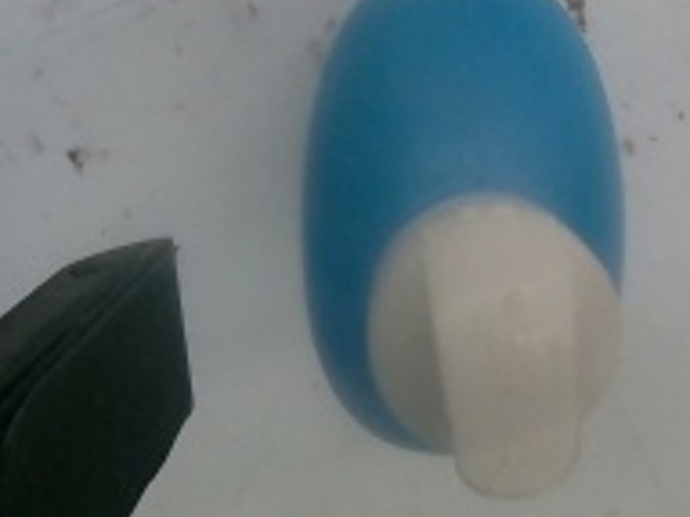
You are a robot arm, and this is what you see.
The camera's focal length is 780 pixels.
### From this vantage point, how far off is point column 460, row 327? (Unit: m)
0.092 m.

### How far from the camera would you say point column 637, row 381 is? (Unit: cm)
30.4 cm.

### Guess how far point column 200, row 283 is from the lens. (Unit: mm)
294 mm.

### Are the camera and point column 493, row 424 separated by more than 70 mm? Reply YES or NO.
YES.

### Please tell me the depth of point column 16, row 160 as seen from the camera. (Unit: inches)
11.1 in.

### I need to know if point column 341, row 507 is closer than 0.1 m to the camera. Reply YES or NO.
NO.

